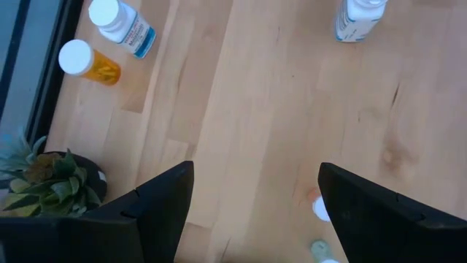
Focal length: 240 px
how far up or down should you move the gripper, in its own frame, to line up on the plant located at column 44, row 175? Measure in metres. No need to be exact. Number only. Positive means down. 0.08
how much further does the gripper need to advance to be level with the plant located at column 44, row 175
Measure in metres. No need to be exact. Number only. 0.13
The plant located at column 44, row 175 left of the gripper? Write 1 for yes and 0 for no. 1
